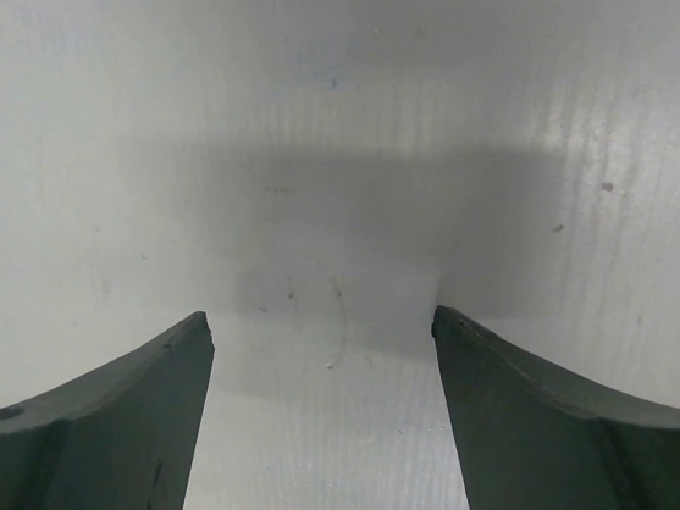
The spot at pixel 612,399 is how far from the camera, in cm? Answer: 7.8 cm
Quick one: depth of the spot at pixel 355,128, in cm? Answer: 14.7 cm
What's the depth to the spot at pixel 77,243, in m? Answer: 0.184 m
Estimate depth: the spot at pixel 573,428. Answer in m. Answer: 0.068 m
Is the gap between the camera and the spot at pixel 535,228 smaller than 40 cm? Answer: Yes
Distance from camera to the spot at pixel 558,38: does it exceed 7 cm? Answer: Yes
